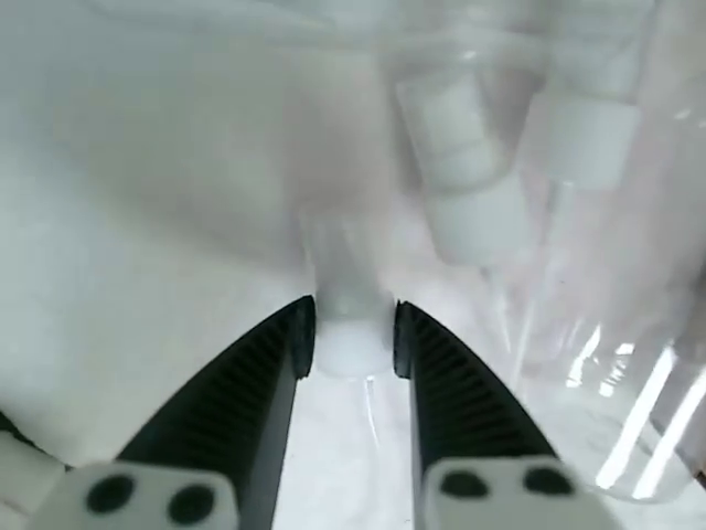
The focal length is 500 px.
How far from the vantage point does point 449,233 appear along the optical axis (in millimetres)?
136

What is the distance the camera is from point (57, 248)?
0.431 ft

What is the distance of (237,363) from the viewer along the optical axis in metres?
0.11

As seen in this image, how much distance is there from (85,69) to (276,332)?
7.4 centimetres

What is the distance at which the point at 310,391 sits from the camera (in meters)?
0.16

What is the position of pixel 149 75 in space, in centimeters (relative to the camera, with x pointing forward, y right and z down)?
(11.4, -4.9, -4.3)

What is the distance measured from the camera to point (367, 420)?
0.528ft

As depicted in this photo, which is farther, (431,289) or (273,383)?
(431,289)

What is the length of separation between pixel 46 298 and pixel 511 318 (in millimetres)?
132

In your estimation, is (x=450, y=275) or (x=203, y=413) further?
(x=450, y=275)

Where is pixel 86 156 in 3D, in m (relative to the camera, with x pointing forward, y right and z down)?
(0.120, -0.066, -0.026)

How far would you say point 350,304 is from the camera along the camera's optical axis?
0.14 metres

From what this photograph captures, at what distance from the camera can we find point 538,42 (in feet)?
0.40

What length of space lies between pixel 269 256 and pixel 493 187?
2.46 inches

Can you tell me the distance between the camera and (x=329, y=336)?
13.5 centimetres

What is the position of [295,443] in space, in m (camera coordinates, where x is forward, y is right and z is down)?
(0.163, -0.022, 0.058)

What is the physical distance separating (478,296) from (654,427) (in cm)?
8.5

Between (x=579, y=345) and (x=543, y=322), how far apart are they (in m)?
0.01

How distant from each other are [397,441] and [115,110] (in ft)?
0.41

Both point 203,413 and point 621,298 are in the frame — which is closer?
point 203,413

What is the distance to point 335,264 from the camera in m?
0.14
